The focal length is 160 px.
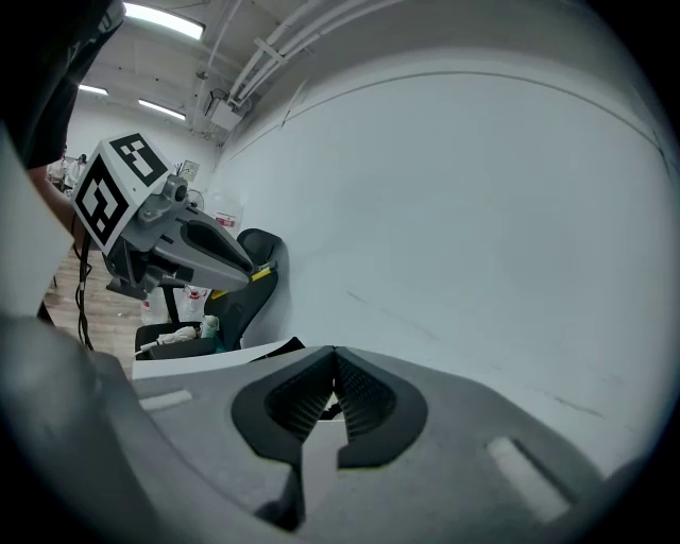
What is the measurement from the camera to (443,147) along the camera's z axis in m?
0.383

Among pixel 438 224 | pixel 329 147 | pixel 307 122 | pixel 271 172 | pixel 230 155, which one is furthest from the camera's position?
pixel 230 155

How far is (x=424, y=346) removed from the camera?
1.344ft

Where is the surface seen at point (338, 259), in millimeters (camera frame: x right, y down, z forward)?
(-9, -37, 581)

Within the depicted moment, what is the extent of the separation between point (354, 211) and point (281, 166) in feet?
2.135

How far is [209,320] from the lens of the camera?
28.88 inches

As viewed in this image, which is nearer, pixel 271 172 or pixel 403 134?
pixel 403 134

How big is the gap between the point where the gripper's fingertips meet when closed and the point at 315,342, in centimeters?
58.6

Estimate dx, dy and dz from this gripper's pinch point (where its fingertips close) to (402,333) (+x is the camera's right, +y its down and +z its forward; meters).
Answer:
(0.192, 0.138, 0.342)

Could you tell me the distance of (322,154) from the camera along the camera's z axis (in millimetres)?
654

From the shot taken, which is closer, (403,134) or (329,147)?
(403,134)

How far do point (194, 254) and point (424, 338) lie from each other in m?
0.525

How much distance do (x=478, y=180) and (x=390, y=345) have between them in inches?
22.19

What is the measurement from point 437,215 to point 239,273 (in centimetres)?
48.7

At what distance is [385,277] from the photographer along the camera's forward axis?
1.593ft

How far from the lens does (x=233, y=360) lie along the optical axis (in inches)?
16.89

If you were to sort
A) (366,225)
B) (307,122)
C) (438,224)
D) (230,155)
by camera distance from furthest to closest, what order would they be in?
(230,155), (307,122), (366,225), (438,224)

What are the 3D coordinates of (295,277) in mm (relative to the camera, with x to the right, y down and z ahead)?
(-202, 35, 699)

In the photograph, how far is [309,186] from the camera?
68.3 cm

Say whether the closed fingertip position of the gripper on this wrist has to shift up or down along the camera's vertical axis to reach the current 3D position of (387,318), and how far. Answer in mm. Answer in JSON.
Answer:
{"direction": "down", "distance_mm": 97}

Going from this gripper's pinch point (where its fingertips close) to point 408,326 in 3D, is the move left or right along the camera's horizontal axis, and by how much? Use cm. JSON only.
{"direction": "right", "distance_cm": 20.7}

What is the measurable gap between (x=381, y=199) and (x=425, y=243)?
206mm

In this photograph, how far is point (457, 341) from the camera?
1.186 ft

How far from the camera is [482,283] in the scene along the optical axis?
1.103ft

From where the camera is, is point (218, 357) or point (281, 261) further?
point (281, 261)

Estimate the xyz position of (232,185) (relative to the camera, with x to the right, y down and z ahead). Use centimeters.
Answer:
(-109.9, -85.6, 132.3)

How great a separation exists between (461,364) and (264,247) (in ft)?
2.977
